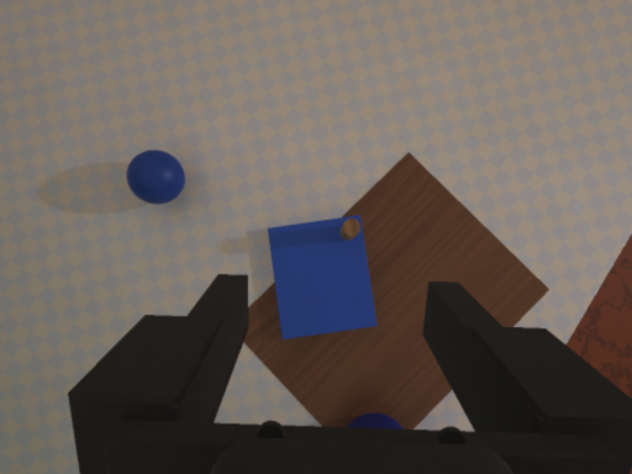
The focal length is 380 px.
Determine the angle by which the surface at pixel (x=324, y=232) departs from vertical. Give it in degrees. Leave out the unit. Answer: 90
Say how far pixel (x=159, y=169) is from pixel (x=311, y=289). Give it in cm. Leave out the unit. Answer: 19.5
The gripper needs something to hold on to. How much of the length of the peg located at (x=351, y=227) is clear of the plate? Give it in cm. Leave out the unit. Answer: 4.8
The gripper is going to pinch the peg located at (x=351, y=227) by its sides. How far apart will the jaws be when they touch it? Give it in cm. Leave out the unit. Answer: 1.7
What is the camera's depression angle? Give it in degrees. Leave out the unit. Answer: 85
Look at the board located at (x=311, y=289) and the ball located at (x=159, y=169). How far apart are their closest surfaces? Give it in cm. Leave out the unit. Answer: 9.9
